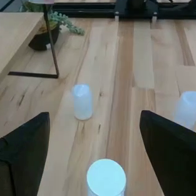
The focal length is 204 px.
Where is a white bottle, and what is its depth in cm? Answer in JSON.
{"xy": [105, 177], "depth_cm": 20.2}
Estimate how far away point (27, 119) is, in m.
0.37
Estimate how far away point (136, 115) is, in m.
0.36
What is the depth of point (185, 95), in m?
0.30
